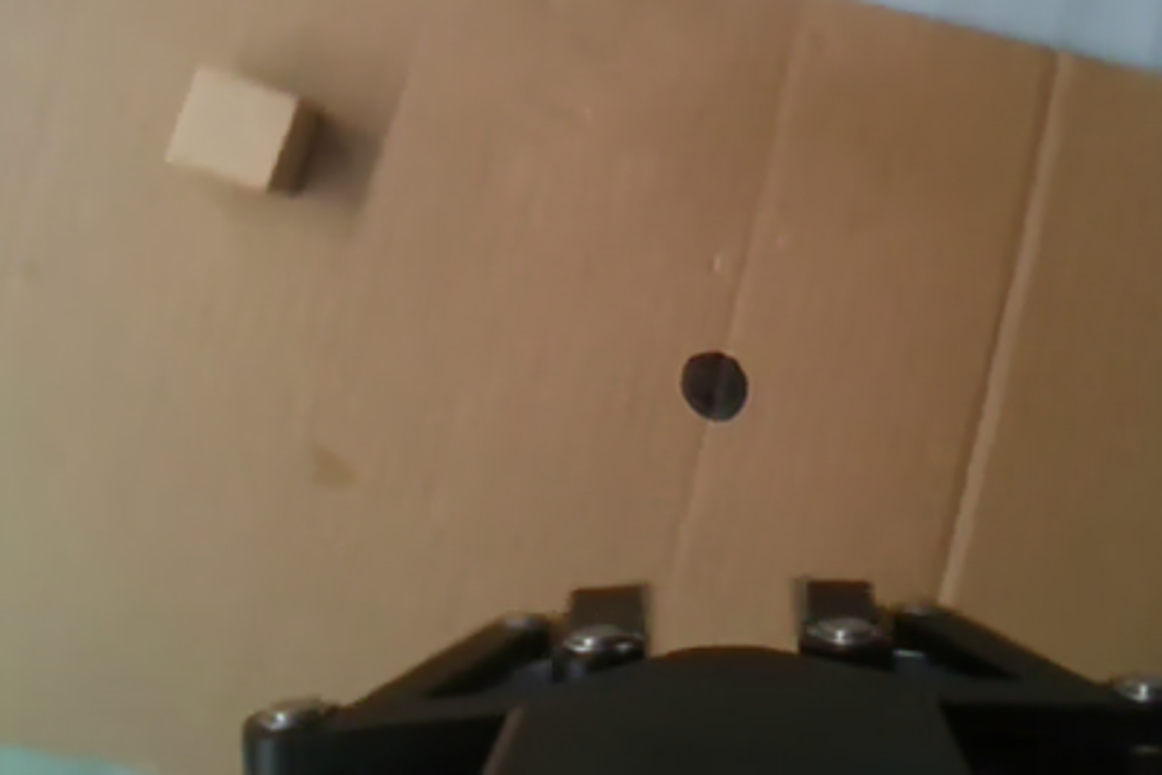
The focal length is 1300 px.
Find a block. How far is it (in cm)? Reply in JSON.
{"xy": [241, 131], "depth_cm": 37.7}
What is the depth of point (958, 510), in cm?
41.8
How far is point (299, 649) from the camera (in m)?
0.404
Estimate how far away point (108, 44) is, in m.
0.404
